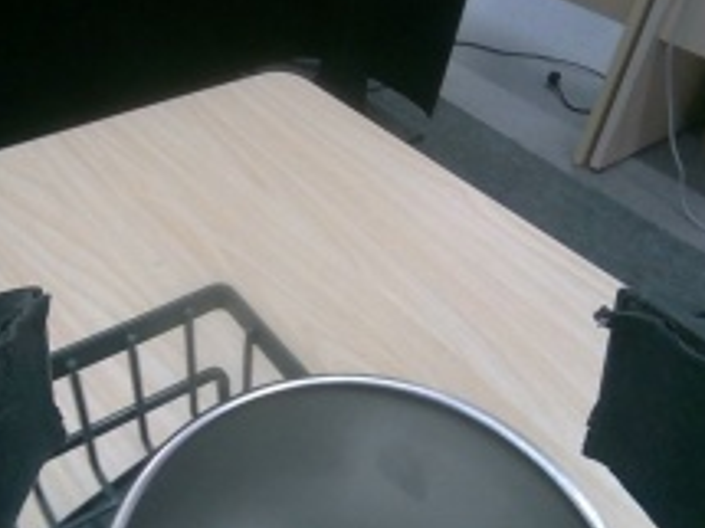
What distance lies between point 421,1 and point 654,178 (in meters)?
0.77

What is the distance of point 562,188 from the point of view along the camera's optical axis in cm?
172.2

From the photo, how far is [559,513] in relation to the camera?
0.13 m

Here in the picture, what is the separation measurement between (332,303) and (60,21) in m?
0.71

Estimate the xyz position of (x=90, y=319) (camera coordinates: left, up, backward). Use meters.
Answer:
(0.131, -0.028, -0.341)

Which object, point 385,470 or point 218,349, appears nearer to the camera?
point 385,470

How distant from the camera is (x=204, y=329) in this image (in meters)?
0.34

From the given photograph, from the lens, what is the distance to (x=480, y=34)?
2327 mm

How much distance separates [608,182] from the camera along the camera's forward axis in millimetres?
1769

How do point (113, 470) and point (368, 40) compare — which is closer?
point (113, 470)

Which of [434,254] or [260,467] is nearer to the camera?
[260,467]

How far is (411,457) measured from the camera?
5.95 inches

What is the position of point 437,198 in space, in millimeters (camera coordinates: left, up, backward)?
(-52, 41, -458)

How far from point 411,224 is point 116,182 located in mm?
182

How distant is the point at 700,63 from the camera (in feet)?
5.75

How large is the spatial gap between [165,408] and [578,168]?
5.374 feet

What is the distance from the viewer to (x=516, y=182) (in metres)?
1.72

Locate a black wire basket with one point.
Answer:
[142, 372]
